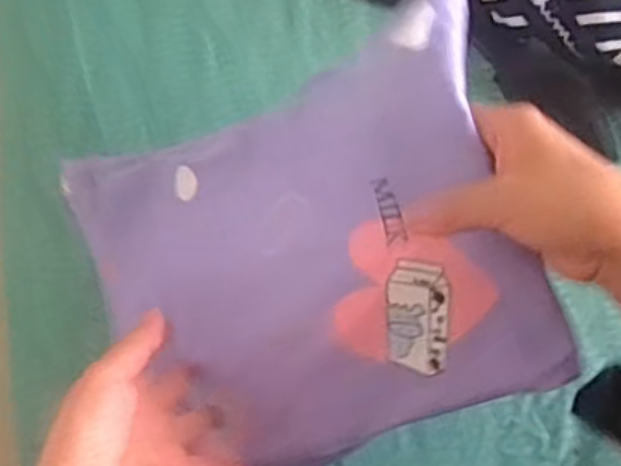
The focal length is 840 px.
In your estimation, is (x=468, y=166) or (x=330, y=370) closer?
(x=468, y=166)

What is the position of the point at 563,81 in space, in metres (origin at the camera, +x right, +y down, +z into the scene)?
(0.192, -0.115, 0.648)

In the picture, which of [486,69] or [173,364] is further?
[486,69]

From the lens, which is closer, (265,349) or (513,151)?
(513,151)

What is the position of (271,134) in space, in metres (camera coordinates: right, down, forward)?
(-0.025, -0.063, 0.538)

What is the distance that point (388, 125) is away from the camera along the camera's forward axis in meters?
0.447

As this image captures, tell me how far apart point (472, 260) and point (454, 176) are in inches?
1.66

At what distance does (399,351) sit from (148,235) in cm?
21.6

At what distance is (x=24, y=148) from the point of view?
0.646 meters

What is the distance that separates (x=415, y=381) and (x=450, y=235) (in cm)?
8.0

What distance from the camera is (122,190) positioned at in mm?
588

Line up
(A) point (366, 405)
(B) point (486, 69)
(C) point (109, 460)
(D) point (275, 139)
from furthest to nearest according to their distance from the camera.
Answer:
(B) point (486, 69) → (D) point (275, 139) → (A) point (366, 405) → (C) point (109, 460)

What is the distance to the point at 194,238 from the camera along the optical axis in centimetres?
55.0

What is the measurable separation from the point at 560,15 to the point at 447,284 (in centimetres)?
31.4

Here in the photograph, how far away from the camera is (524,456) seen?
55.2 centimetres

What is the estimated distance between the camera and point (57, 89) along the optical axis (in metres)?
0.655

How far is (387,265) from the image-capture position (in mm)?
428

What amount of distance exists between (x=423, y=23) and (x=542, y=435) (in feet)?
0.925

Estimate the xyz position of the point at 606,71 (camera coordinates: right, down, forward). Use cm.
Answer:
(22.1, -12.1, 63.9)

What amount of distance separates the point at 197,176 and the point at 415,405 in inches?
9.00

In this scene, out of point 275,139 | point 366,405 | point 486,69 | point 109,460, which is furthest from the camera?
point 486,69

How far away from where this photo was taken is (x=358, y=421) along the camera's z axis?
18.00 inches

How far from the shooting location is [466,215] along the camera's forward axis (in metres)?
0.403
